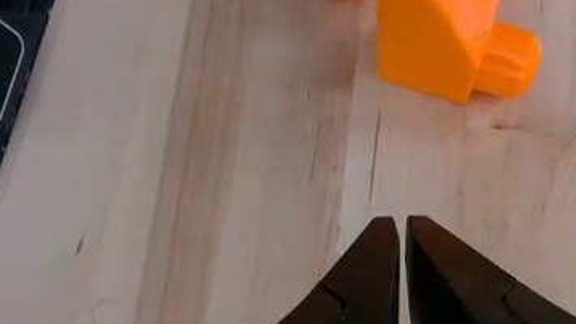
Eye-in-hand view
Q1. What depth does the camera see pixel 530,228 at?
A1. I'd say 18.4 cm.

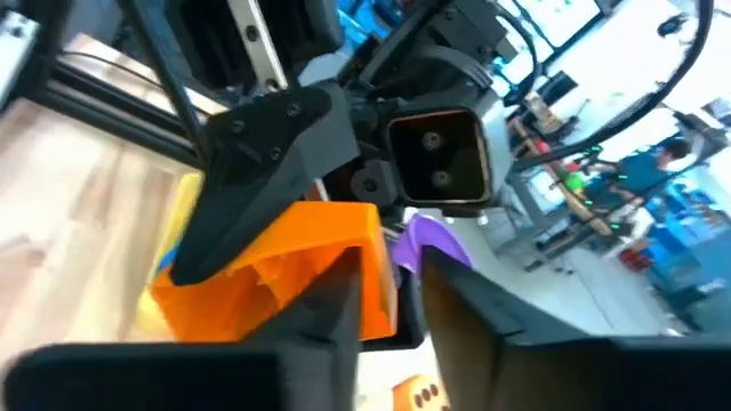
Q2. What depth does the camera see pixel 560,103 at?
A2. I'd say 423.2 cm.

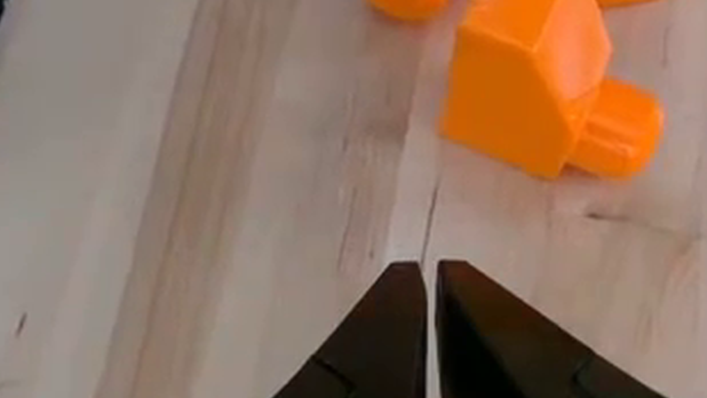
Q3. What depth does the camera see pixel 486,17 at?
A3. I'd say 17.1 cm.

